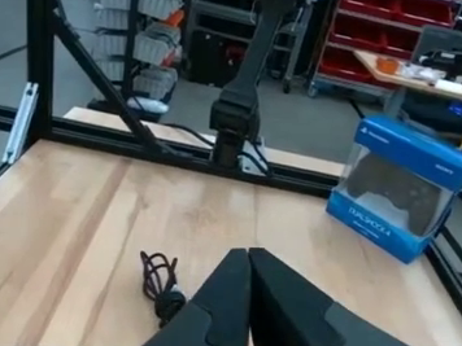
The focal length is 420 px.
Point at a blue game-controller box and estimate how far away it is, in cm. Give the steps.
Location: (405, 175)
Opposite edges: (370, 238), (423, 133)
Size in pixels = sqrt((423 - 370)**2 + (238 - 133)**2) = 118 px
True size ~ 19.2 cm
Depth = focal length * true size / size in pixels = 420 * 19.2 / 118 = 68.3 cm
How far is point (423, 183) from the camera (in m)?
0.634
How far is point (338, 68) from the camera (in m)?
4.275
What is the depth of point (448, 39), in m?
2.689
